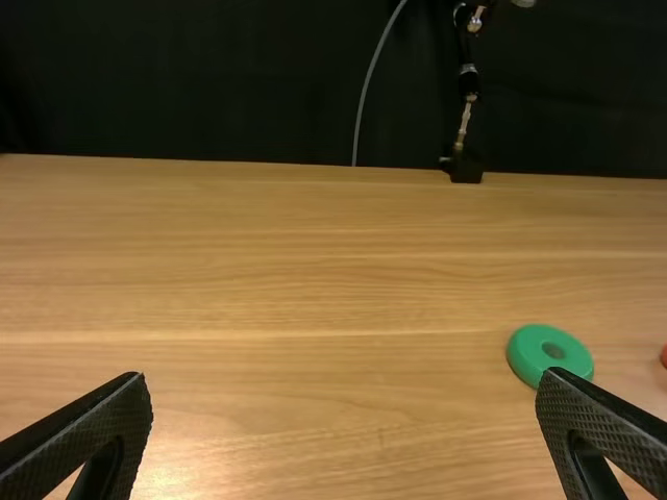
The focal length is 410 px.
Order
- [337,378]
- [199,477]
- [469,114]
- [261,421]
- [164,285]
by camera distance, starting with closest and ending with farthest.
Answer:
[199,477] < [261,421] < [337,378] < [164,285] < [469,114]

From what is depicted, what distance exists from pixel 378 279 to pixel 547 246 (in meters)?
0.218

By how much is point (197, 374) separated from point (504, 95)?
2.145 ft

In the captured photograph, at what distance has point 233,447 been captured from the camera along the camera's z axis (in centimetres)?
22.9

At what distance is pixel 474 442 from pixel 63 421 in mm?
238

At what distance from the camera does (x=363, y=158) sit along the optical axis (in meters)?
0.691

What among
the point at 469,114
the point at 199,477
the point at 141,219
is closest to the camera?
the point at 199,477

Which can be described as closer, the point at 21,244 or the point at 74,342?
the point at 74,342

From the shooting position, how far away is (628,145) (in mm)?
745

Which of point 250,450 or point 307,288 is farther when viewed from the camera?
point 307,288

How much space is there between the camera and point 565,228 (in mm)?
499

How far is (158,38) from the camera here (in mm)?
563

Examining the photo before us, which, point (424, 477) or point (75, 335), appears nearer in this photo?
point (424, 477)

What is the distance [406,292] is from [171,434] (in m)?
0.217

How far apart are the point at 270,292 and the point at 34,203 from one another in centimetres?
29.7

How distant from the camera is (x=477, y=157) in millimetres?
598

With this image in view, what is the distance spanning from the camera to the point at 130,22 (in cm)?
55.0

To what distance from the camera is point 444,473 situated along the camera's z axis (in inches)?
8.92

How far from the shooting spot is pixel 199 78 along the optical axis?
1.957 ft

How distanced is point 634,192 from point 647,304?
1.090 feet

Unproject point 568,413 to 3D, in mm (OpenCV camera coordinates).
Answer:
(41, 29, 71)

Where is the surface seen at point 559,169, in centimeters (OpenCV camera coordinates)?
(41.6, -14.7, 75.8)

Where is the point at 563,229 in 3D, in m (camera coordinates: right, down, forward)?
(0.278, -0.022, 0.498)
